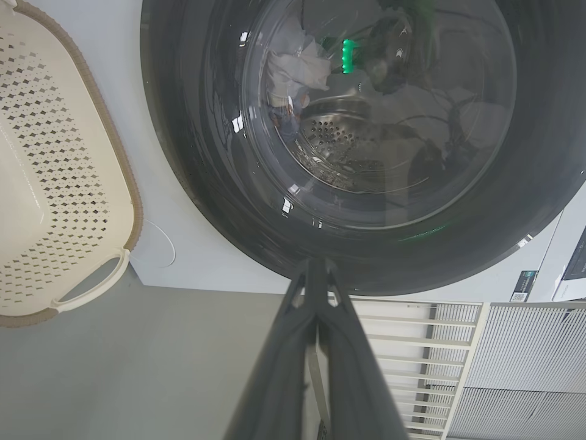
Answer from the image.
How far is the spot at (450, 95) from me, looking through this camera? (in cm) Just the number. 29
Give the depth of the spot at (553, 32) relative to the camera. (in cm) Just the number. 21
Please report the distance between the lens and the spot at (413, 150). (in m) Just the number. 0.33
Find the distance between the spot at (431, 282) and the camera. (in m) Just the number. 0.37
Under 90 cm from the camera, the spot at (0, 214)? yep
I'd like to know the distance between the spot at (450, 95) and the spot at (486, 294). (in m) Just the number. 0.30
